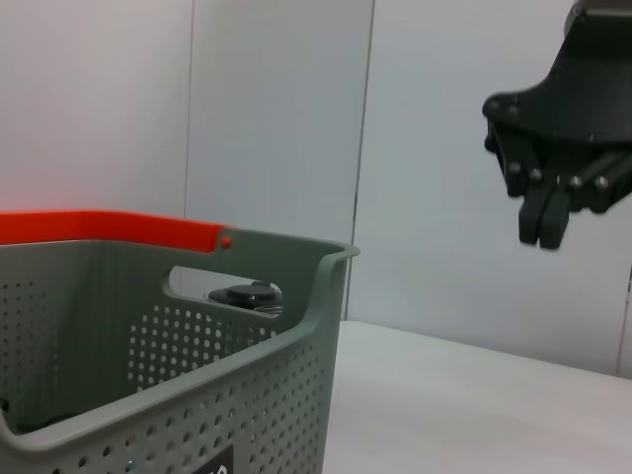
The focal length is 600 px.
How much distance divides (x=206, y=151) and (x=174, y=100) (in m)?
0.068

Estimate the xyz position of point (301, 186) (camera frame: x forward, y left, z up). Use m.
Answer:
(0.789, 0.010, 0.072)

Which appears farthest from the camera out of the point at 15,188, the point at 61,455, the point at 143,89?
the point at 143,89

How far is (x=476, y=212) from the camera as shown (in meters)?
0.863

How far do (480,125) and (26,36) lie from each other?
0.608m

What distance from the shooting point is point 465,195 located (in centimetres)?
86.6

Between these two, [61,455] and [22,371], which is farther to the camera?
[22,371]

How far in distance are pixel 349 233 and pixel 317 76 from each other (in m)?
0.252

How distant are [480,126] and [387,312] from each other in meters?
0.307

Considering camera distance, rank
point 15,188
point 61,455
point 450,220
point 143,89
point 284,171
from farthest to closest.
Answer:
point 450,220
point 284,171
point 143,89
point 15,188
point 61,455

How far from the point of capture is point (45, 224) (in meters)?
0.461

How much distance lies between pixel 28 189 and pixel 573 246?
675 mm

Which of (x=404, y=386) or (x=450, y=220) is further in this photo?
(x=450, y=220)

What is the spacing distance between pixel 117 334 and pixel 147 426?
288mm

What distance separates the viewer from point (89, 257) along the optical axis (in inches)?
19.27

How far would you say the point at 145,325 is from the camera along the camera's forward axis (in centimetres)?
49.4

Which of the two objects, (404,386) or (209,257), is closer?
(209,257)

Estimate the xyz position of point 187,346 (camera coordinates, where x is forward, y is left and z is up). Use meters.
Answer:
(0.481, 0.097, -0.084)

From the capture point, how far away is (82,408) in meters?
0.499

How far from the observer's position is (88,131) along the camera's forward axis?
0.492m

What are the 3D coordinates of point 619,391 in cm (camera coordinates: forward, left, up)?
(72.7, -37.2, -18.1)

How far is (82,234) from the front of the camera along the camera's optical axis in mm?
487

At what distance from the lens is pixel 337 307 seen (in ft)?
1.228
